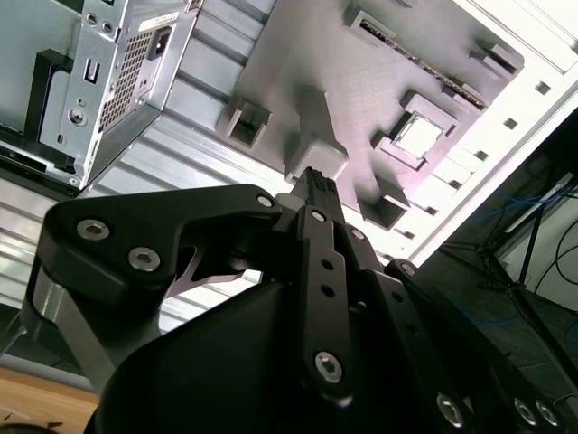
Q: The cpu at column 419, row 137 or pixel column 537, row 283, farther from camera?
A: pixel column 537, row 283
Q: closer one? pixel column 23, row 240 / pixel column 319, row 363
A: pixel column 319, row 363
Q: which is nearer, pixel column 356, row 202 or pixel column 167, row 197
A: pixel column 167, row 197
